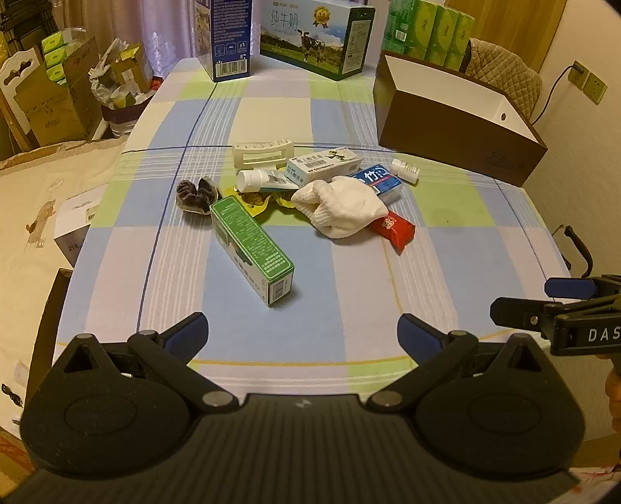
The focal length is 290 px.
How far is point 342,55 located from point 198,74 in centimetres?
36.1

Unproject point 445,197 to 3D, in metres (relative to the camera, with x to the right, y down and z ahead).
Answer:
(0.236, -0.080, 0.436)

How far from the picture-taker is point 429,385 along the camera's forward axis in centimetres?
6.3

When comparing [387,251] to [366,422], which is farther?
[387,251]

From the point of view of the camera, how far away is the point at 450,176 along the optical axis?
18.49 inches

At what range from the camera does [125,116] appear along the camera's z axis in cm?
94.0

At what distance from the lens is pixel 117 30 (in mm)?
1046

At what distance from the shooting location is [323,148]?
1.545 feet

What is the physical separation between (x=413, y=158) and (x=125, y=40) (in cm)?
173.6

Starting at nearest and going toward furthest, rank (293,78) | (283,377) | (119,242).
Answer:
(283,377), (119,242), (293,78)

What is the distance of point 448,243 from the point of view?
14.88 inches

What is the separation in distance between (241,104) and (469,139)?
17.58 inches

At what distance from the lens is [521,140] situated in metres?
0.40

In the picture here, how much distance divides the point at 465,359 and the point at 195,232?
337 millimetres

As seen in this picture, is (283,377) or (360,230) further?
(360,230)

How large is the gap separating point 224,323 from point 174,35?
1.71m

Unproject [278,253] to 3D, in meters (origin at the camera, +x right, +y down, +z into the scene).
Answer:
(-0.023, 0.008, 0.276)

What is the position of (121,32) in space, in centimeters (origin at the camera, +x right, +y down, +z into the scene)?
(-104.4, -122.6, 107.0)

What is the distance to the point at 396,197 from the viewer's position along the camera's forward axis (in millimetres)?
412

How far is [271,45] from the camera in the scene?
0.67 metres

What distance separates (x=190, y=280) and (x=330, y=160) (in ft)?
0.81

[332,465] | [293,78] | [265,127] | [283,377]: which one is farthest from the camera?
[293,78]

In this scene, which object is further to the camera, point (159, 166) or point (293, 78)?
point (293, 78)
